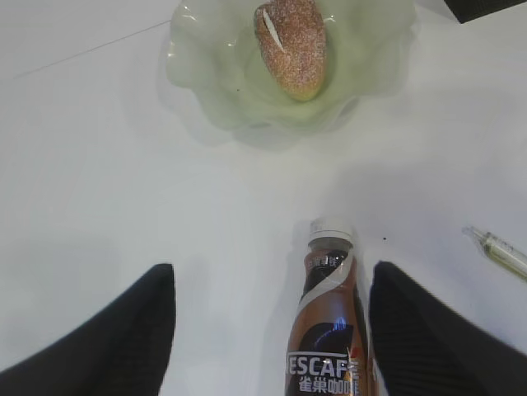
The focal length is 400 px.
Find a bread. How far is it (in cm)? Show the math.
Pixel: (290, 32)
Opposite edges: (260, 50), (325, 50)
Size in pixels = 325 - 260 = 65 px
Actual size: about 5.7 cm
Depth = focal length * actual size / size in pixels = 400 * 5.7 / 65 = 35.1 cm
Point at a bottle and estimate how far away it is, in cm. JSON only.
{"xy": [326, 362], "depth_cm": 23.9}
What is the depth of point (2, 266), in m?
0.37
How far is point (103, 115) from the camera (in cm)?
42.3
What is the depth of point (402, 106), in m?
0.37
